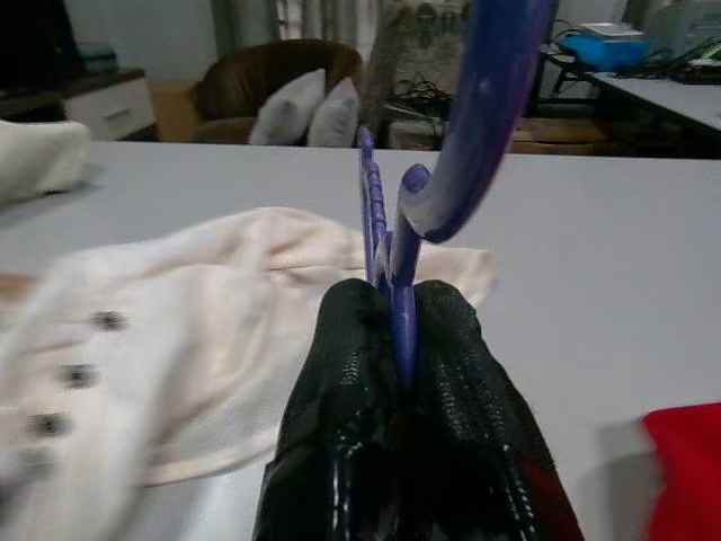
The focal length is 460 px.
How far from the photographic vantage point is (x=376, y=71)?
4.161 feet

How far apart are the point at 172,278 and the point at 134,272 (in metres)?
0.02

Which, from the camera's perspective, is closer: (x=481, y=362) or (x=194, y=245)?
(x=481, y=362)

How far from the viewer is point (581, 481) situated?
0.21 m

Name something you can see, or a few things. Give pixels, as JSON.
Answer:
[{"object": "hook", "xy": [474, 124]}]

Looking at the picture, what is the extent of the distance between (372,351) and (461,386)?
1.4 centimetres

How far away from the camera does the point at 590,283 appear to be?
0.35 metres

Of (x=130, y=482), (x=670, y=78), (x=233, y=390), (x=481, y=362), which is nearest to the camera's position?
(x=481, y=362)

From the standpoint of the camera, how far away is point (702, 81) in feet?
3.52

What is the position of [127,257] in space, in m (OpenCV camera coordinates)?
(-0.139, -0.006, 0.276)

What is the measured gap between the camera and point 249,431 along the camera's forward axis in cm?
23.2

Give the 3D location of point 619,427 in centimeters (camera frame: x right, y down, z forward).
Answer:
(13.5, 8.3, 23.3)

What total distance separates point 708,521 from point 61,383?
0.26 meters

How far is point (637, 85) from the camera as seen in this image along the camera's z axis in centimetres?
105.8

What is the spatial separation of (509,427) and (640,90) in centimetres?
119.8

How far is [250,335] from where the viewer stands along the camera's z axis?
0.27m

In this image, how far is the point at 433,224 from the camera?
60 millimetres

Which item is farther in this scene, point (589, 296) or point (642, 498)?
point (589, 296)
